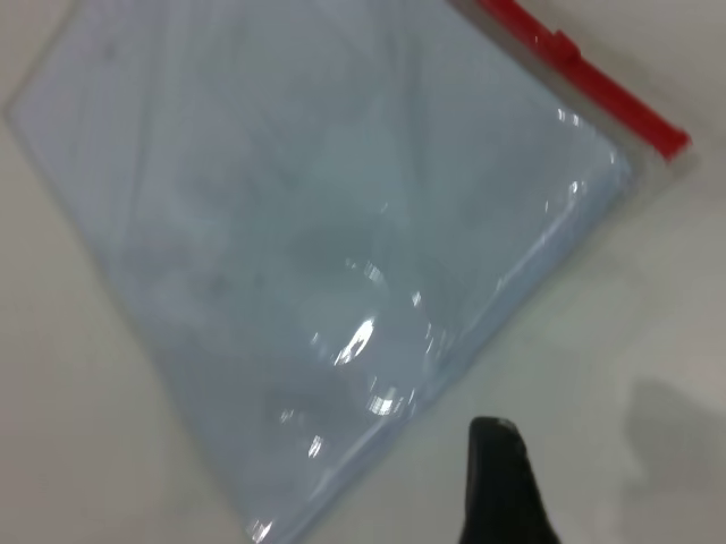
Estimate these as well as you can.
Input: How far is the point at (76,306) beyond the point at (332,270) as seen from the camera?
Output: Looks like 78mm.
Input: Depth estimate for the point at (56,31), please.
Output: Around 398mm.
Input: Now find how far the point at (369,358) is from the bag at (363,340).
Output: roughly 8mm
Input: Please report the distance between the lens and the bag at (363,340).
Output: 285mm.
Input: Find the real distance, not the image one, between the point at (176,452) and the point at (217,520).
Output: Best guess: 38mm.
Input: What's the camera depth reading for the point at (176,452)?
Output: It's roughly 329mm from the lens.
